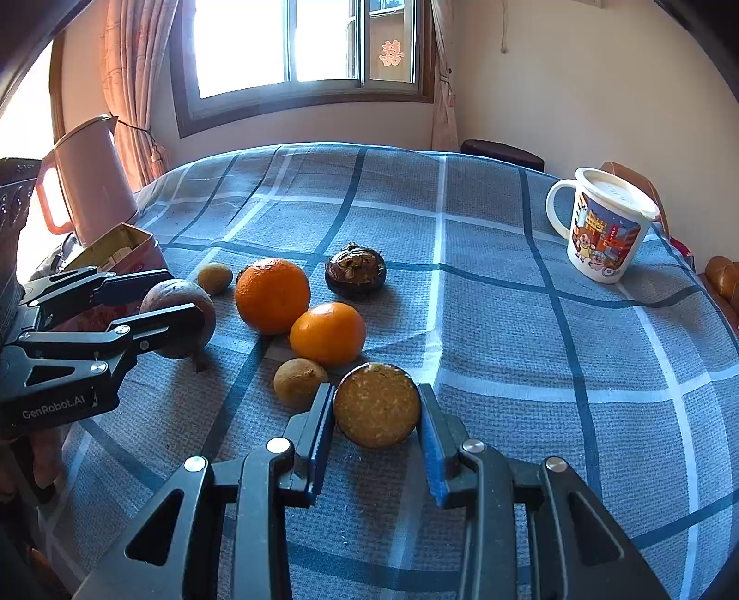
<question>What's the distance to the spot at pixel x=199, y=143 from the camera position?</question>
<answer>0.864 meters from the camera.</answer>
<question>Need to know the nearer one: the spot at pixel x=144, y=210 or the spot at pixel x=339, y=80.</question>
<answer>The spot at pixel x=144, y=210 sits closer.</answer>
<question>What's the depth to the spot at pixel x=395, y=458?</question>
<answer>It's roughly 0.120 meters from the lens.</answer>
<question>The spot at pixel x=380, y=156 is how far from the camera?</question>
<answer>Around 0.319 meters.</answer>
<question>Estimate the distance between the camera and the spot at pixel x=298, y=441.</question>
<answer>The spot at pixel x=298, y=441 sits about 0.083 meters away.</answer>
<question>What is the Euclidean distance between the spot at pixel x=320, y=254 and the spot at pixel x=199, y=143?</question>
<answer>About 1.150 meters.</answer>
